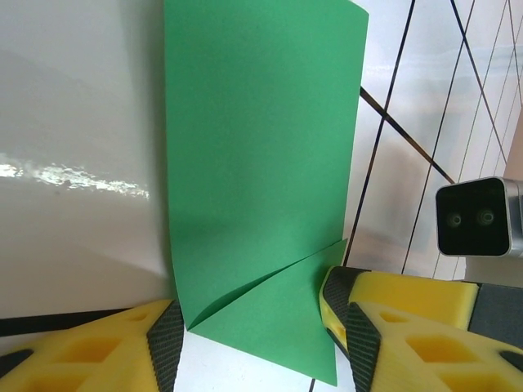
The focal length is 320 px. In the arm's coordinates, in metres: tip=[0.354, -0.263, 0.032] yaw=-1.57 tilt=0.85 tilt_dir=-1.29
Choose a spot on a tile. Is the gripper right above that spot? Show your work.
Tile: at (82, 175)
Where the gripper would land: (222, 292)
Offset right in the image ≈ -0.036 m
Offset up in the image ≈ 0.044 m
Image right, in the arm's axes = (cos(yaw), sin(yaw)) = (cos(-1.57), sin(-1.57)) = (0.001, -1.000)
Image up, in the arm's axes = (-sin(yaw), cos(yaw)) = (1.000, 0.001)
Move = offset right × image right + offset up × image up = -0.036 × (0.001, -1.000) + 0.044 × (1.000, 0.001) = (0.044, 0.036) m
Goal = tip + move = (0.354, -0.263) + (0.044, 0.036) = (0.398, -0.227) m
Distance to move = √(0.044² + 0.036²) = 0.057 m
Lined up (within 0.02 m)? 0.057 ≥ 0.02, so no
